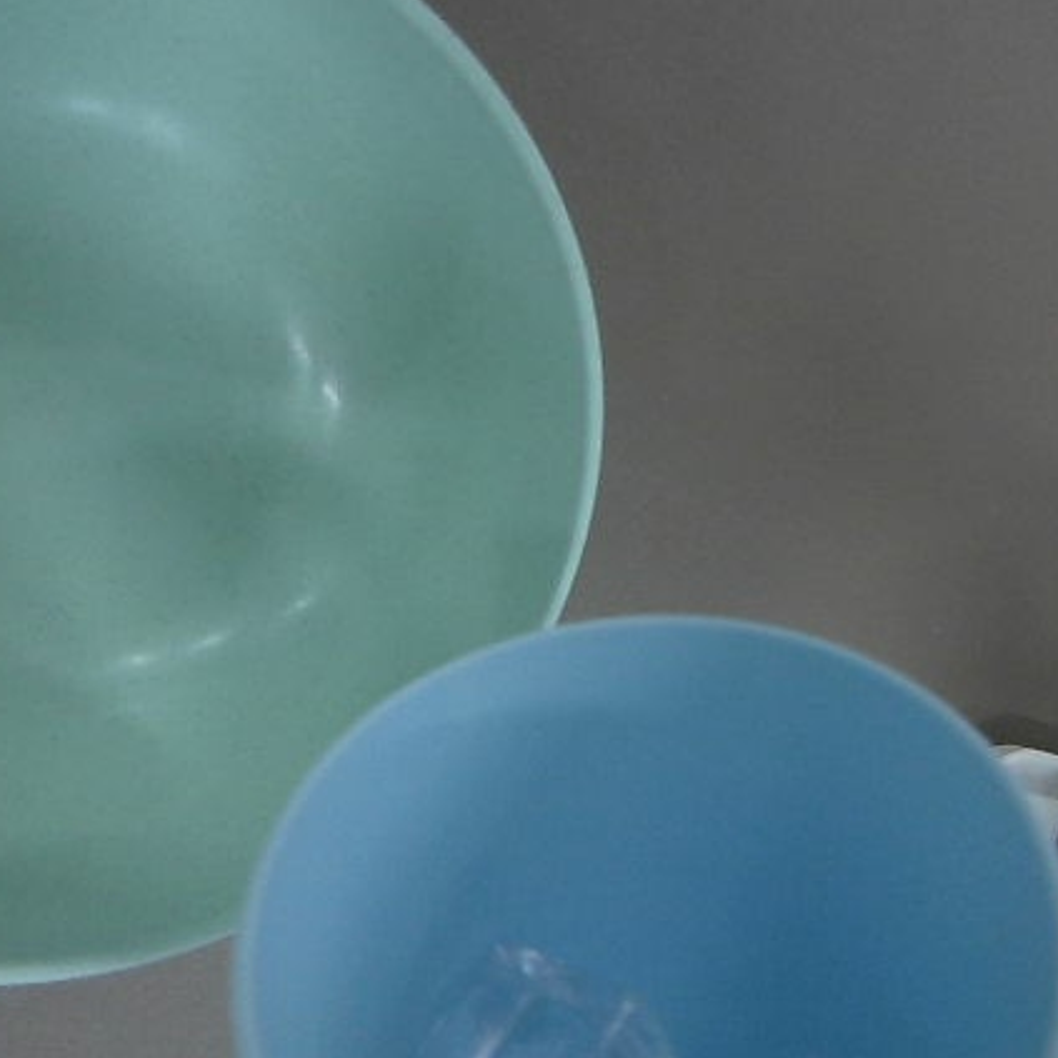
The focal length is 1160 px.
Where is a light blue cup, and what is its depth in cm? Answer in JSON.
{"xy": [709, 834], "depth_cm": 15.5}
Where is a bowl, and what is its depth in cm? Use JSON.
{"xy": [186, 361], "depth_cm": 19.2}
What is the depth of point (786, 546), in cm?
28.1
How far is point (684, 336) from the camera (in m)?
0.253
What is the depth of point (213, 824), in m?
0.172
